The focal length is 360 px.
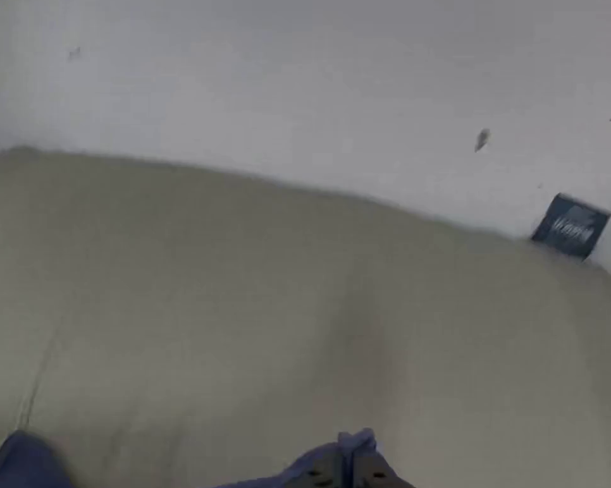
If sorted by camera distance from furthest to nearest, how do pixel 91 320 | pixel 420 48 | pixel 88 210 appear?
pixel 88 210 → pixel 420 48 → pixel 91 320

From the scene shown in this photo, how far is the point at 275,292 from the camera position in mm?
548

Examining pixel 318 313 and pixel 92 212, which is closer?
pixel 318 313

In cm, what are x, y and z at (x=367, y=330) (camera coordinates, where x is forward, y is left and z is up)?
(50.8, -8.9, -12.7)

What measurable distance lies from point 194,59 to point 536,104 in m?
0.717

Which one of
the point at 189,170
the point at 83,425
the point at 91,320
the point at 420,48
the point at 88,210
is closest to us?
the point at 83,425

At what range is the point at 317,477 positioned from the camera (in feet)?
0.279

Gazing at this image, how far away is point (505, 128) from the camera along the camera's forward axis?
64.9 centimetres

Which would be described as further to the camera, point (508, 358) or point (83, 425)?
point (508, 358)

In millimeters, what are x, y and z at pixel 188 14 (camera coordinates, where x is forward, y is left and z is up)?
(649, 257, 488)

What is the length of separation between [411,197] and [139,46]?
730mm

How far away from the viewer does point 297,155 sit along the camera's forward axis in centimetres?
81.1

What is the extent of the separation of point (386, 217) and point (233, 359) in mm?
437

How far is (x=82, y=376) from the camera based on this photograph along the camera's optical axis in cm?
40.7

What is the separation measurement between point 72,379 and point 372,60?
72.9 centimetres

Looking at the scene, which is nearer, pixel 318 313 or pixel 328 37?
pixel 318 313

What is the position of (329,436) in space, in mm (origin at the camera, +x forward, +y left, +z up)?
(385, -24, -228)

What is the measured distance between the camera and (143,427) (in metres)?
0.370

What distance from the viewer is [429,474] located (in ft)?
1.149

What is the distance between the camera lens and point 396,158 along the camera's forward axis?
0.759 meters

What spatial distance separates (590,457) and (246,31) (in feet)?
3.164

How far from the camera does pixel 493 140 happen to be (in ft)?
2.207

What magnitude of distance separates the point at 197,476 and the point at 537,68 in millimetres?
857
